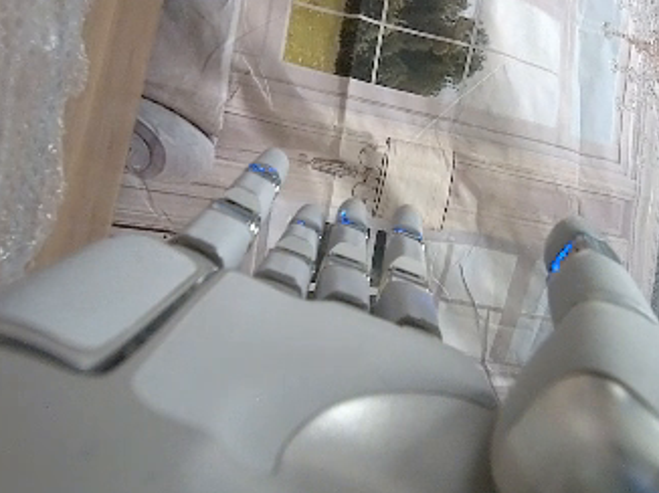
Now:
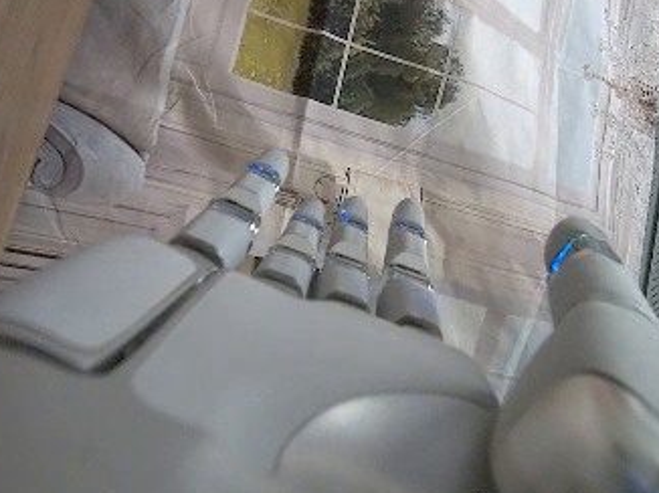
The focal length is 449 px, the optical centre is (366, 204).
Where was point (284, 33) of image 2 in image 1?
[324, 20]
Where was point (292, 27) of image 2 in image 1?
[331, 13]
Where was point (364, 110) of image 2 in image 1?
[400, 84]
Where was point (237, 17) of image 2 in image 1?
[283, 9]
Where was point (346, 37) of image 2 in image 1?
[380, 18]
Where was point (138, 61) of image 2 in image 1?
[202, 57]
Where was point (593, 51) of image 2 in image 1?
[613, 9]
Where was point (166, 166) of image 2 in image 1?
[232, 147]
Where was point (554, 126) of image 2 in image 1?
[576, 85]
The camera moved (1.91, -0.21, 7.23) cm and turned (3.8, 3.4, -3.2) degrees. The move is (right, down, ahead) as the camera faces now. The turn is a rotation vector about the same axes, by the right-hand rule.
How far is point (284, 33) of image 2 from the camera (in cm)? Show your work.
In image 1: (324, 20)
Lens distortion: small, but non-square pixels can throw off triangulation
Estimated depth ~ 53.5 cm
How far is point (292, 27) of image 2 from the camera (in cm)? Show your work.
In image 1: (331, 13)
Lens distortion: small, but non-square pixels can throw off triangulation
Estimated depth ~ 53.6 cm
